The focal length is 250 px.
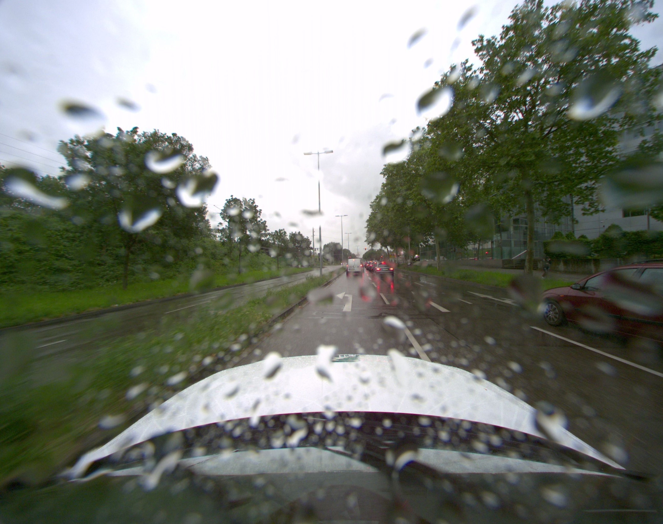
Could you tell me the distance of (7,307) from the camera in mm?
9354

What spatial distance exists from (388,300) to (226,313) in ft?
19.6

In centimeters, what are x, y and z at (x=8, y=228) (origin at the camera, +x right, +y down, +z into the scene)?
(-2273, -221, 1721)

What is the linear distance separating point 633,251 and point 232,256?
146 feet

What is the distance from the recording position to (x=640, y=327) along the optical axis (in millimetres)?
3918

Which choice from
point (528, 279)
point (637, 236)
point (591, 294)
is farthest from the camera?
point (637, 236)

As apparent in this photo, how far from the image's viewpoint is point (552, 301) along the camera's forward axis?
18.6 feet

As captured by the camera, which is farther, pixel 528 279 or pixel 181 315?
pixel 528 279

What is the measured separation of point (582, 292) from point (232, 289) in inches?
809

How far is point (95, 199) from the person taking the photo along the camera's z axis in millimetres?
12802

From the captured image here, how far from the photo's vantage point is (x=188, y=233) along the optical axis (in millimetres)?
16050

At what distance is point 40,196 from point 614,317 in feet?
271

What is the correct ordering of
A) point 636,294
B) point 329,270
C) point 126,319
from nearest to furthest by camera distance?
1. point 636,294
2. point 126,319
3. point 329,270

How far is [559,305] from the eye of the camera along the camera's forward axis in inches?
218

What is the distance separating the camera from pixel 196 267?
94.7 feet

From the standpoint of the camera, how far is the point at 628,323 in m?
4.11

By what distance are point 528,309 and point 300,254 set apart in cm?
5459

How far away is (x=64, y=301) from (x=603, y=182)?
21774 mm

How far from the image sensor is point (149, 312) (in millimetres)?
12196

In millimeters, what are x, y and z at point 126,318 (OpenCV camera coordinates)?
(-9462, 2581, 11194)

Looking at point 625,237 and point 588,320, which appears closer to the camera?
point 588,320

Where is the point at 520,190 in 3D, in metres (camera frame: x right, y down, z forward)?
(9.35, -3.49, 12.56)
